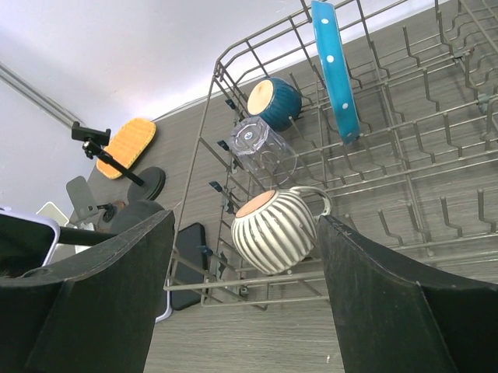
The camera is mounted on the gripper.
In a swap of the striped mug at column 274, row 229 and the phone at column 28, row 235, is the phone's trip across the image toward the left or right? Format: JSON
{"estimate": "right"}
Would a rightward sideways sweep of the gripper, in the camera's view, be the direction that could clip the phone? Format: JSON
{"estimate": "no"}
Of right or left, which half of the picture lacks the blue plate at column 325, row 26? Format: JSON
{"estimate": "left"}
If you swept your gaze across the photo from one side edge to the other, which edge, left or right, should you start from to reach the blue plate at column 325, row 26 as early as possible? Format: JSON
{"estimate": "right"}
